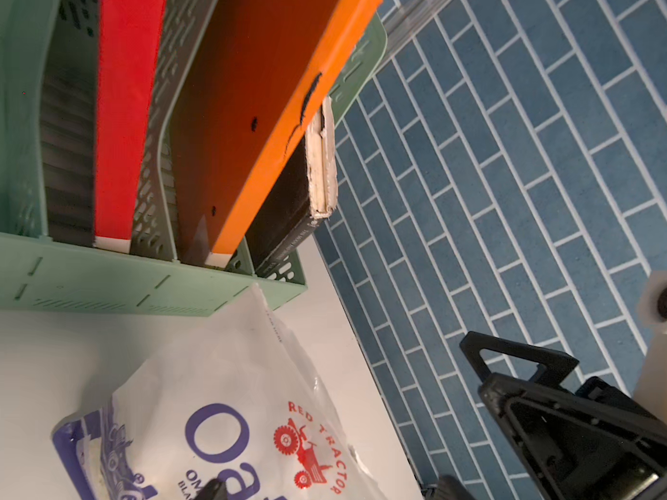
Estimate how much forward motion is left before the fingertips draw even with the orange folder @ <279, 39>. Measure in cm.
15.3 centimetres.
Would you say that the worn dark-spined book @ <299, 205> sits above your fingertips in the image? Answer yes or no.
Yes.
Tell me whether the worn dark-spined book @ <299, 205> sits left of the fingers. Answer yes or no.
Yes.
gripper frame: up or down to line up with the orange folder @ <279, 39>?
Up.
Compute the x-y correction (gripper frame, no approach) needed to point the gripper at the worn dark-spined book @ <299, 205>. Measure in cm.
2.4 centimetres left / 3.8 centimetres up.
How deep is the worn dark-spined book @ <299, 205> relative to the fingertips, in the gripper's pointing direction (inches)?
7.1 inches.
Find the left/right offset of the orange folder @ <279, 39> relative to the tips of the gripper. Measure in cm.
2.8 centimetres left.
